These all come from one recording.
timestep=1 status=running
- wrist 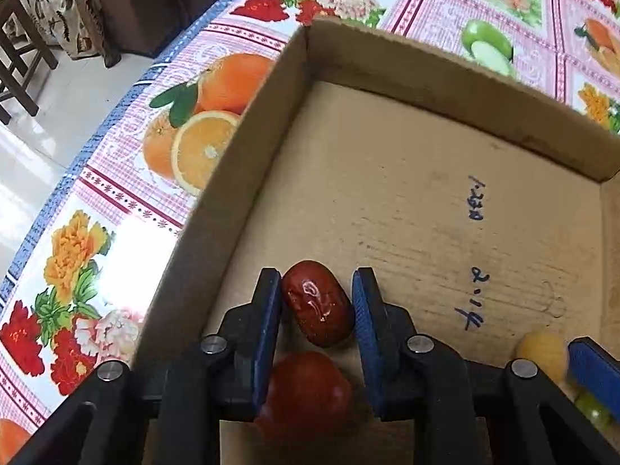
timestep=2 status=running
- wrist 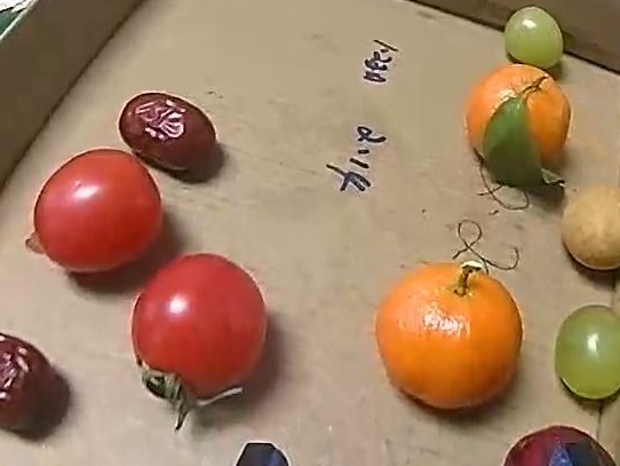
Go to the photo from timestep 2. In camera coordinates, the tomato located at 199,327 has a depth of 6.0 inches.
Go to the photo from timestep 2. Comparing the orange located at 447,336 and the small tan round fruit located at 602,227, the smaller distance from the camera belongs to the orange.
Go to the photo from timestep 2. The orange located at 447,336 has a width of 1.4 inches.
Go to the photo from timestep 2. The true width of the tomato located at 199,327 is 1.3 inches.
